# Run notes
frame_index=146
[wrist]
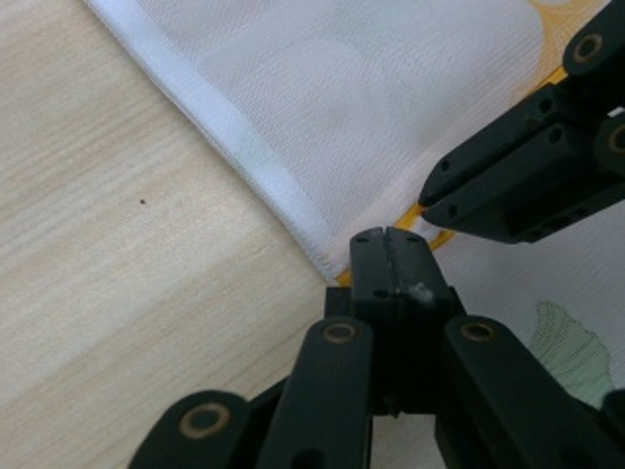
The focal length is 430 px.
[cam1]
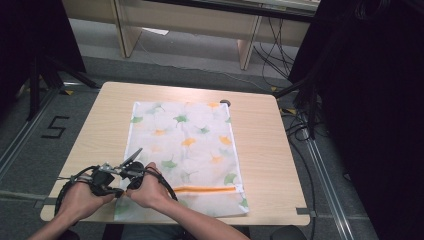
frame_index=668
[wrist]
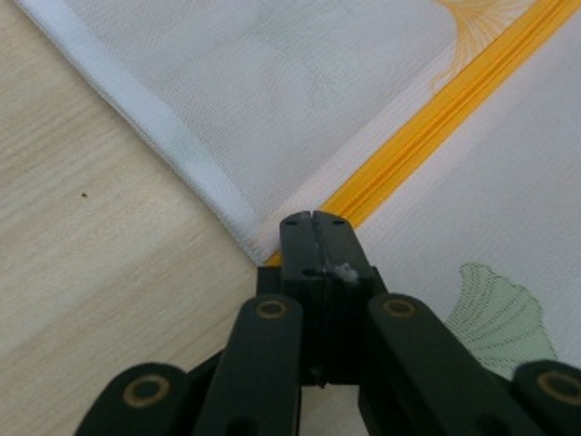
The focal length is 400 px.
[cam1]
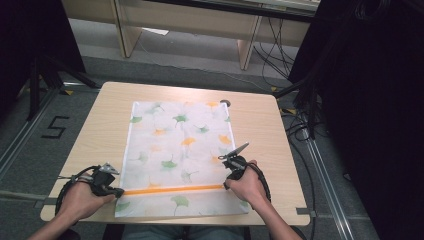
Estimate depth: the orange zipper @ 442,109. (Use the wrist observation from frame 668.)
Roughly 13.3cm.
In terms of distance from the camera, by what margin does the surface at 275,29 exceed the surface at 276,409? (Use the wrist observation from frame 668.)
Just about 7.5cm.
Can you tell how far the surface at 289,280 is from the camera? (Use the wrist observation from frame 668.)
7.5cm, roughly.
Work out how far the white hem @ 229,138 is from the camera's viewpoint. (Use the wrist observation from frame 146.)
11.7cm.
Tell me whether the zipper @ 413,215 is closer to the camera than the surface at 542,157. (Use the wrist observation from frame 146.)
nope
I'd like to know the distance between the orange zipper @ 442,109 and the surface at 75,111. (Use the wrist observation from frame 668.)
I get 11.5cm.
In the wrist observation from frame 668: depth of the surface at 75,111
Close to 11.2cm.
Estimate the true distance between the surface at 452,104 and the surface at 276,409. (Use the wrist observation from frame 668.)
Just about 11.9cm.
